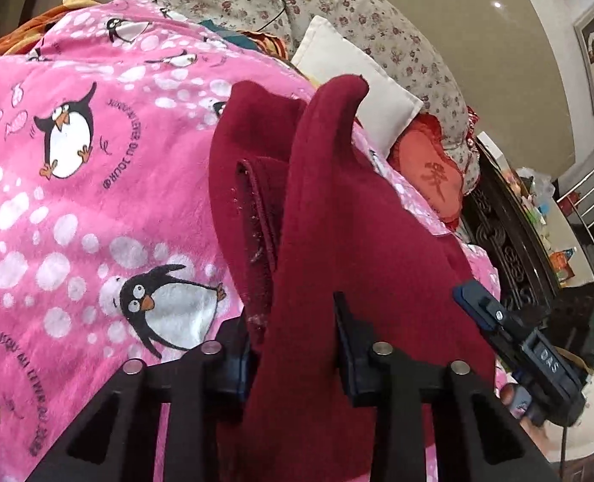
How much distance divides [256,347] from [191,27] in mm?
401

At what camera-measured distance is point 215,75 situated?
16.6 centimetres

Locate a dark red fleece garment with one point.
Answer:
(341, 223)

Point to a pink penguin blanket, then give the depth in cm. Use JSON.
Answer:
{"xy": [85, 180], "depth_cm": 9.2}

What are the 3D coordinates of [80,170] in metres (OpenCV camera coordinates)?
(-0.104, -0.034, 0.091)

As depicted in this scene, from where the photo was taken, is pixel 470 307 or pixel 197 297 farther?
pixel 470 307

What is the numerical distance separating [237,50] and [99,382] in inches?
14.90

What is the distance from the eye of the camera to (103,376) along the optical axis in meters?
0.08

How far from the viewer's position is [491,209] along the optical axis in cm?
103.1

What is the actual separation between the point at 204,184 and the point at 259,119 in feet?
0.17

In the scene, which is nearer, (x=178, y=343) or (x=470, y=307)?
(x=178, y=343)

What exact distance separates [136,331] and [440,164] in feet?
3.08

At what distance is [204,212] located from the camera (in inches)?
4.70

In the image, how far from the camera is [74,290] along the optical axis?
0.276 ft

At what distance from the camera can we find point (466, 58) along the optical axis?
79.4 cm

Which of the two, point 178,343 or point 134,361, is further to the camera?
point 178,343

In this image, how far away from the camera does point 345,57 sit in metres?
0.54

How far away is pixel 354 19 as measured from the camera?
20.73 inches

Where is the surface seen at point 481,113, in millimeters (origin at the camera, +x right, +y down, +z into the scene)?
(1011, -691, 1044)
